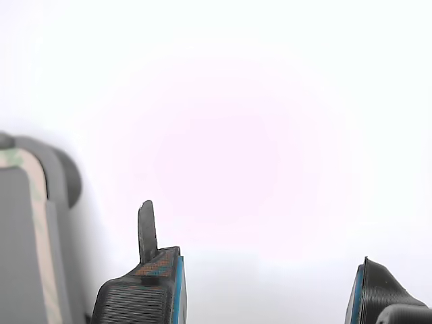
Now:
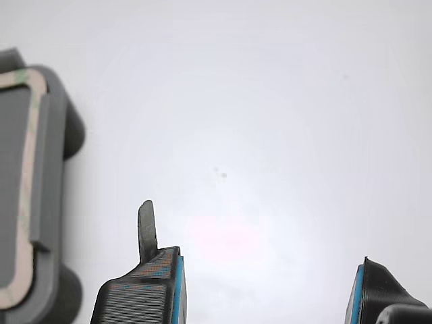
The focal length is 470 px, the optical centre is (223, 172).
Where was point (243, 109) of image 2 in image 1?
[240, 153]
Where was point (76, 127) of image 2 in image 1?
[73, 186]
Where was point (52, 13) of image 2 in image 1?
[19, 20]
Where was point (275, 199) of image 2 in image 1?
[271, 249]
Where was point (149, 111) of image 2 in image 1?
[144, 155]
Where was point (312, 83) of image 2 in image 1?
[310, 119]
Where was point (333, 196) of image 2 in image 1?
[323, 244]
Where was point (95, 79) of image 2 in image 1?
[80, 114]
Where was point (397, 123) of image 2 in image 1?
[390, 164]
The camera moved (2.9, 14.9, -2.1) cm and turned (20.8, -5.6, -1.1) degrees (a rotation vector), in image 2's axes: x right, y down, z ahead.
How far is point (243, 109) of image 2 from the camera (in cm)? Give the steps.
In image 1: (240, 153)
Lens distortion: small
Corrected for the turn = (240, 153) rotated by (-20.8, 5.6, 1.1) degrees = (288, 331)
Shift in y = 331 - 109 = 222 px
Pixels from centre = 331 - 172 = 159 px
Depth = (focal length * move down - pixels from centre * move ahead) / shift = (470 * 14.9 - 159 * (-2.1)) / 222 = (7003 - (-333.9)) / 222 = 7336.9 / 222 = 33.0 cm
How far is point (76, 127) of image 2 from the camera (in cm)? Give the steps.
In image 1: (73, 186)
Lens distortion: too large to triangulate
Depth by eye ~ 31.0 cm
